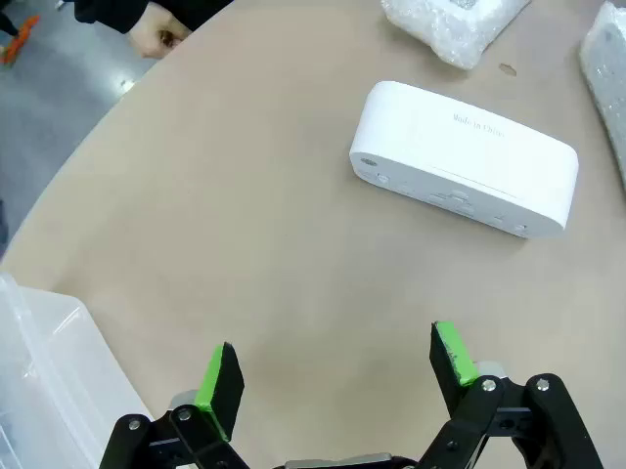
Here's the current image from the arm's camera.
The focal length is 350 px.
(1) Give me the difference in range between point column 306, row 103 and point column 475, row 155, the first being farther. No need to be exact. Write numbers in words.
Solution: Ten centimetres.
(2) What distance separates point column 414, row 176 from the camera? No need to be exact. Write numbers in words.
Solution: Nineteen centimetres.
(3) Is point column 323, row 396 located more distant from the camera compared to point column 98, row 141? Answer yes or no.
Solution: No.
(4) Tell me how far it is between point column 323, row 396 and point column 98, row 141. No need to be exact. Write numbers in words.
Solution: Thirty-two centimetres.
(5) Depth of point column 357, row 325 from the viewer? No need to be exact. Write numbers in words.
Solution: Twenty-four centimetres.
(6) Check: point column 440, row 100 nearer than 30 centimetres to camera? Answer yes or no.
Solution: Yes.
